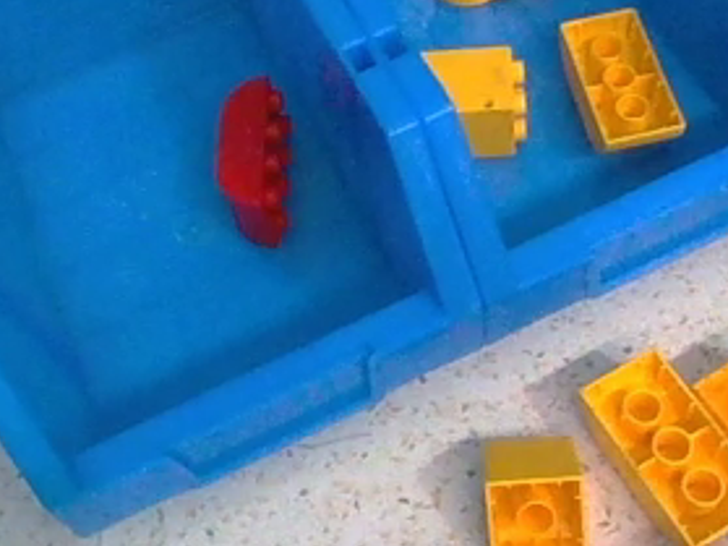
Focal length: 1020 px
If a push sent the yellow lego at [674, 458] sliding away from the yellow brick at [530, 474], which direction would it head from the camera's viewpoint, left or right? right
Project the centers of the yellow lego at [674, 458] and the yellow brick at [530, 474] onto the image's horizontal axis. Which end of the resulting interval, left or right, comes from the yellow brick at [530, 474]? left
